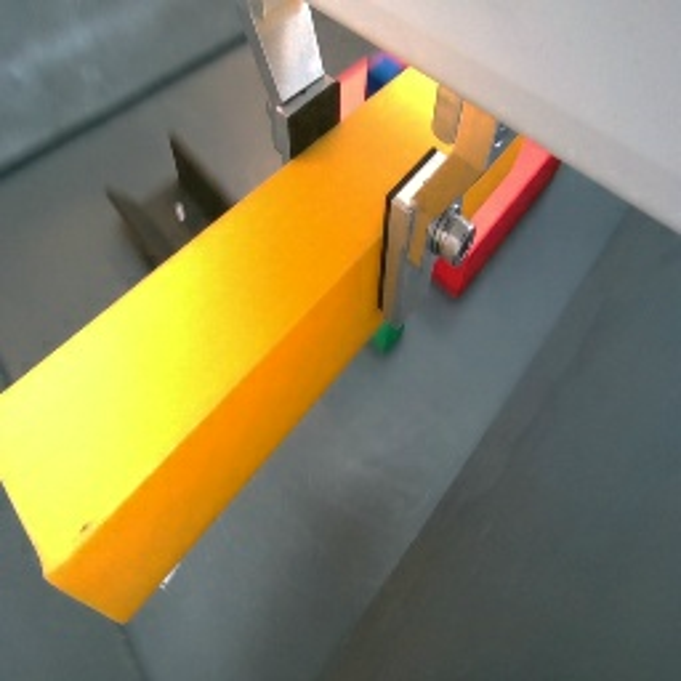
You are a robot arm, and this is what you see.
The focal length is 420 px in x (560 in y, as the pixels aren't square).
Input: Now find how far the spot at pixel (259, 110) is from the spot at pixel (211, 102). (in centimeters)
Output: The distance of the spot at pixel (211, 102) from the spot at pixel (259, 110) is about 6.8 cm.
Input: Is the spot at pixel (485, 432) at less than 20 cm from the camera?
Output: nope
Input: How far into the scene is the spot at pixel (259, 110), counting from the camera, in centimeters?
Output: Relative to the camera, the spot at pixel (259, 110) sits at a depth of 56.0 cm.
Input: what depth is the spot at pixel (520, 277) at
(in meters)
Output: Relative to the camera, the spot at pixel (520, 277) sits at a depth of 0.443 m.
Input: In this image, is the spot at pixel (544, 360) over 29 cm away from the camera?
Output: yep
